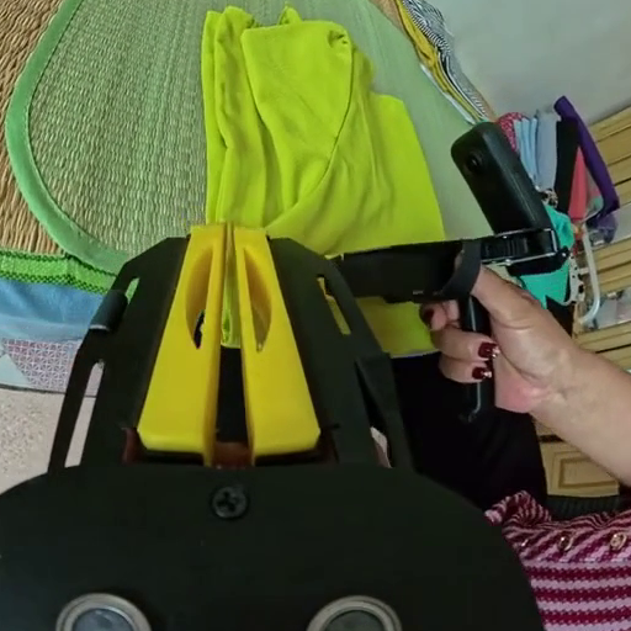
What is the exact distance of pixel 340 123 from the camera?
12.73 inches

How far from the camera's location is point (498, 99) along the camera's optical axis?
1.435 metres

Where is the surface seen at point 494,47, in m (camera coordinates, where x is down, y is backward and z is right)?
(-1.061, -1.116, 0.859)

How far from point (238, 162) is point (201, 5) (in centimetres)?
23.9

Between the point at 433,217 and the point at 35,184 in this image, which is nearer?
the point at 35,184

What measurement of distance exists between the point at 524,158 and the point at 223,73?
1556 mm

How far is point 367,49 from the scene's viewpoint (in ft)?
1.837

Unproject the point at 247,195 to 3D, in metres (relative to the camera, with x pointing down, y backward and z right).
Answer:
(-0.094, -0.256, -0.052)

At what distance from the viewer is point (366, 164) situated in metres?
0.345

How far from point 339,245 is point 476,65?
5.111ft

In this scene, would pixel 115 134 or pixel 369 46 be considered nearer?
pixel 115 134

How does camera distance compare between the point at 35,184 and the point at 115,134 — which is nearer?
the point at 35,184

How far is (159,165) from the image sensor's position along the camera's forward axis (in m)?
0.223

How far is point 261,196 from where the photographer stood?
264mm

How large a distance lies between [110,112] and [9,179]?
0.096 meters

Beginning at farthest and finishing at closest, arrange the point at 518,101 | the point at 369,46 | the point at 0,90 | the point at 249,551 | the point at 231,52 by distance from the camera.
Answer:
the point at 518,101 > the point at 369,46 > the point at 231,52 > the point at 0,90 > the point at 249,551

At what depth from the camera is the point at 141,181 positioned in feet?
0.692

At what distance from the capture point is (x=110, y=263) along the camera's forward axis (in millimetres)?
189

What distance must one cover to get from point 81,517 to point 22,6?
36.1 cm

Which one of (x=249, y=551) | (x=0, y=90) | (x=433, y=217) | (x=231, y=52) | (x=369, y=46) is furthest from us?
(x=369, y=46)

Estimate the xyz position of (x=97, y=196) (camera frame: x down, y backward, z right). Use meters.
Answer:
(-0.075, -0.186, -0.142)

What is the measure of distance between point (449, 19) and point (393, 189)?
3.989 ft

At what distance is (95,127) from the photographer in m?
0.186
